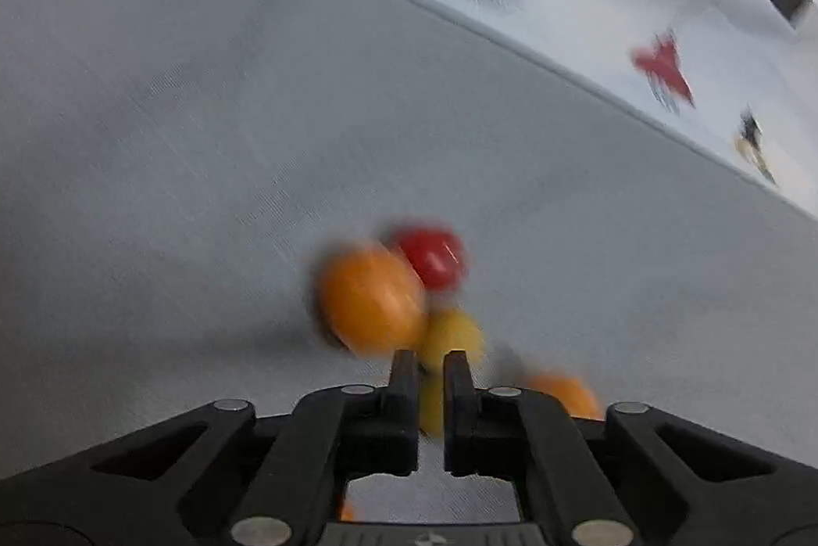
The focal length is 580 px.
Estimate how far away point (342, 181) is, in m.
0.255
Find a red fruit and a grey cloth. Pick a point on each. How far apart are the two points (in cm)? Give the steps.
Red fruit: pixel (437, 255), depth ≈ 24.1 cm
Grey cloth: pixel (107, 121), depth ≈ 20.3 cm
Offset across the image ≈ 14.2 cm
Depth offset = 24.1 - 20.3 = 3.8 cm
Total distance = √(offset across the image² + depth offset²) = √(14.2² + 3.8²) = 14.7 cm
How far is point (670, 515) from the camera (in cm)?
6.8
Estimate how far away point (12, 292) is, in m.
0.158
